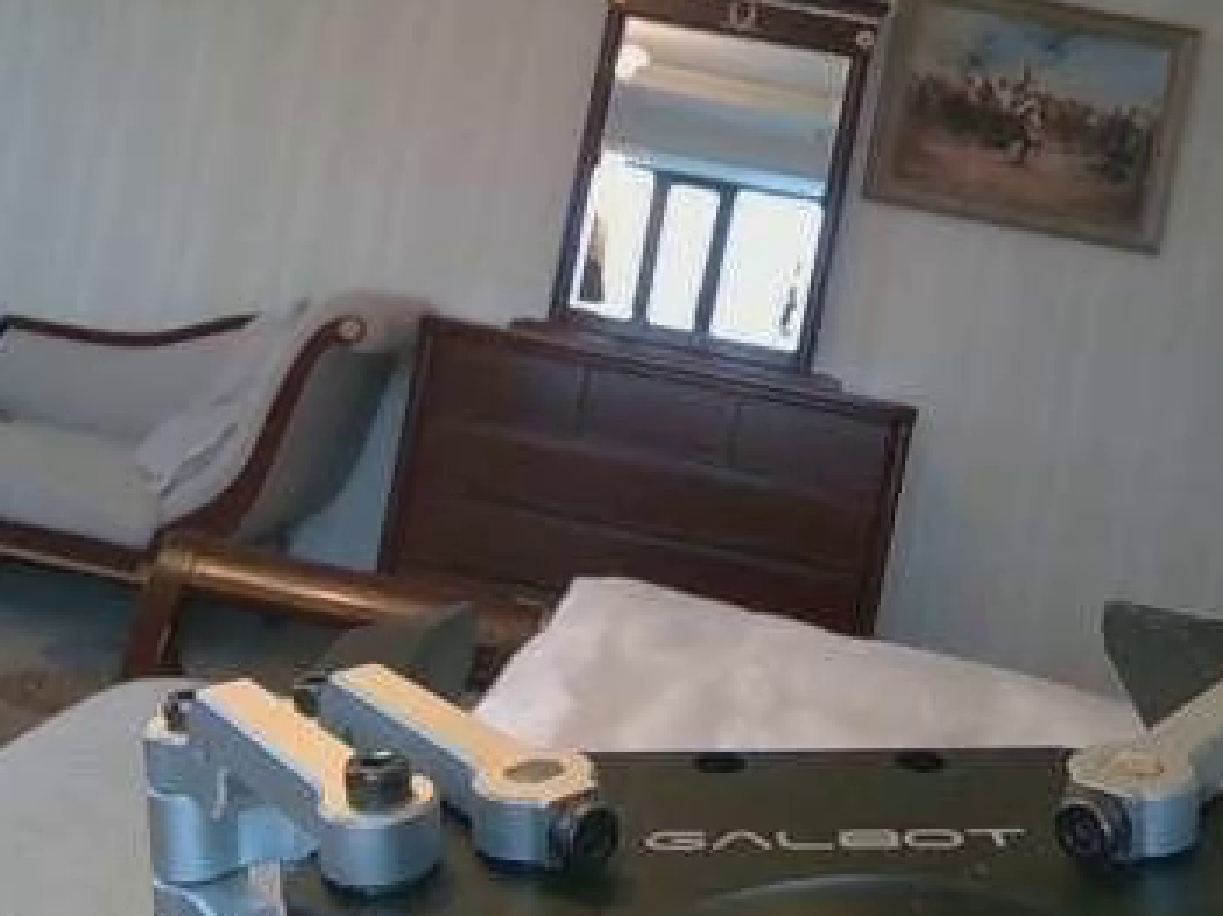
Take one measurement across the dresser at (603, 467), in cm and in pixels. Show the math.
True span ≈ 112.6 cm
Endpoints: (405, 439), (892, 510)
Apparent span = sqrt((892 - 405)^2 + (510 - 439)^2) = 492 px
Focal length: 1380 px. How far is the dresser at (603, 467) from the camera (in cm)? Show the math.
Depth = focal length * true span / apparent span = 1380 * 112.6 / 492 = 315.8 cm
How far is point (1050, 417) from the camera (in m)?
3.621
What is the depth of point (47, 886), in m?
1.053
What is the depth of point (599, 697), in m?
1.236
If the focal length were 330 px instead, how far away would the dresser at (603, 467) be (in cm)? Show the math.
Depth = focal length * true span / apparent span = 330 * 112.6 / 492 = 75.5 cm
